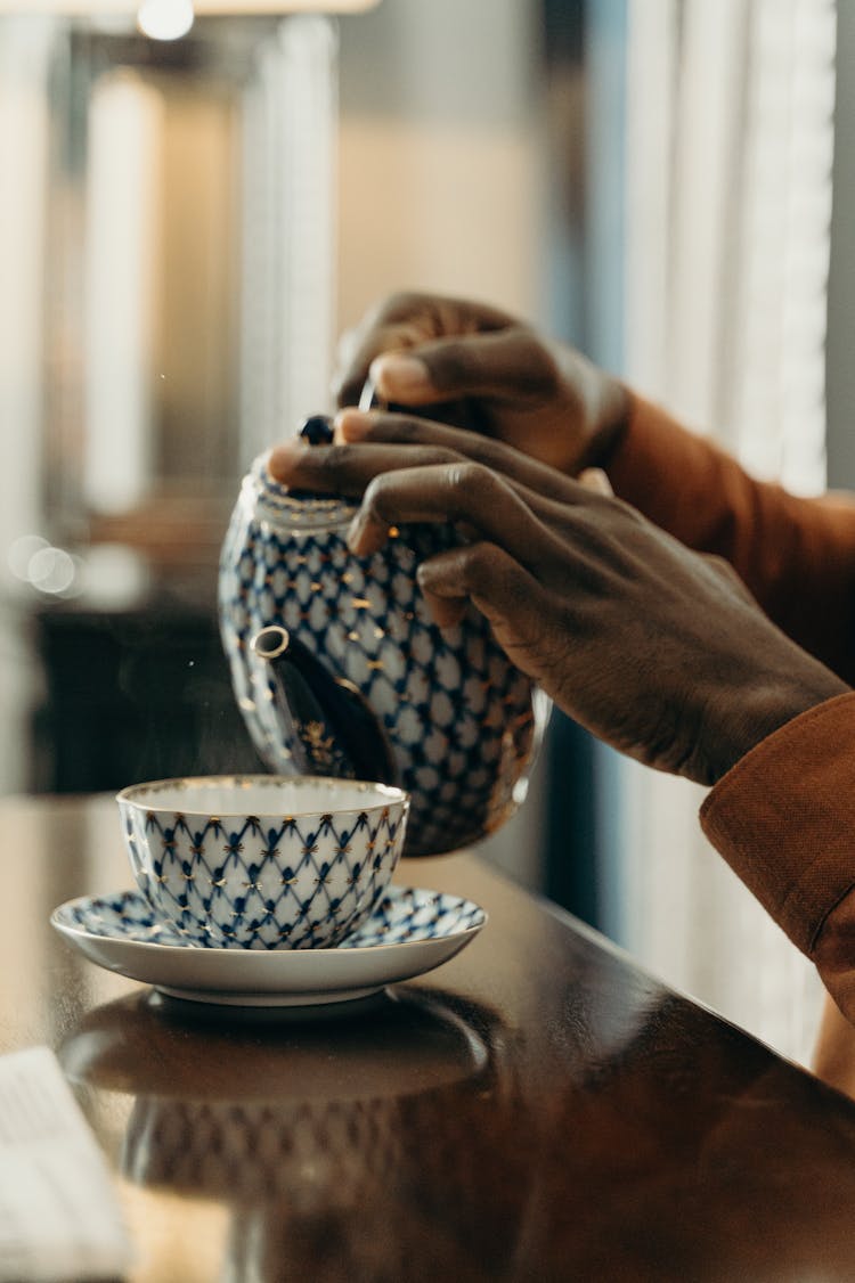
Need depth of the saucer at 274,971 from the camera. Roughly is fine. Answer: 76 centimeters.
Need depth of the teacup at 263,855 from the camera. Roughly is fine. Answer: 77 centimeters.
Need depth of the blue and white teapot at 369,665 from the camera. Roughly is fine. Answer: 87 centimeters.
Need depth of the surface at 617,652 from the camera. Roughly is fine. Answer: 87 centimeters.
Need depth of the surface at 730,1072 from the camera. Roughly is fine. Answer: 74 centimeters.
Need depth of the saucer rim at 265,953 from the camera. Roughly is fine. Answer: 76 centimeters.
